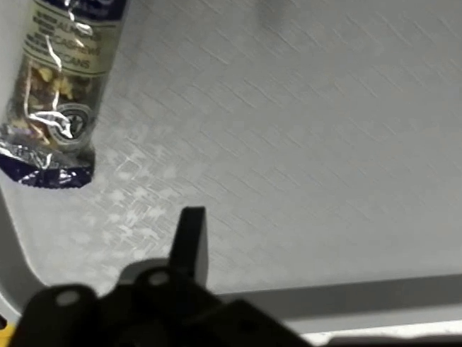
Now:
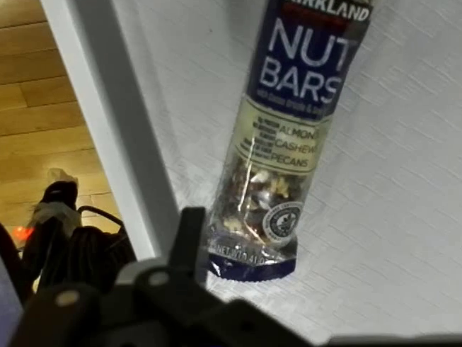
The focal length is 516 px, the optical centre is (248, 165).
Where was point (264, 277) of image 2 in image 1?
[60, 184]
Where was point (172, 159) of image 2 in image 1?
out of view
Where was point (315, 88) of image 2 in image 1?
out of view
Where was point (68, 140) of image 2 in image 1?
out of view
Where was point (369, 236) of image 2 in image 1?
[164, 151]
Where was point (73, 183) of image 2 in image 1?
out of view
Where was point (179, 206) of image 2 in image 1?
out of view
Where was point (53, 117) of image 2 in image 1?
out of view
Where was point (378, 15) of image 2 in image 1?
out of view
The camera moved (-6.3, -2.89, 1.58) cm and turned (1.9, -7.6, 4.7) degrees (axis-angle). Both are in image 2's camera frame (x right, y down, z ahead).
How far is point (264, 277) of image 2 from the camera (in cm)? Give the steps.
Match in image 1: (60, 184)
Lens distortion: small
Corrected for the turn = (60, 184) rotated by (-1.9, 7.6, -4.7) degrees = (137, 212)
Parallax in x = 137 - 264 = -127 px
Pixels from centre = 137 - 248 = -111 px
Depth = (focal length × move right - pixels from centre × move ahead) / parallax = (516 × (-6.3) - (-111) × 1.58) / (-127) = (-3250.8 - (-175.38)) / (-127) = -3075.42 / (-127) = 24.2 cm
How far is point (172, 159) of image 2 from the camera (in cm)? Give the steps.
Match in image 1: out of view, so can't triangulate
Depth ≈ 22.6 cm
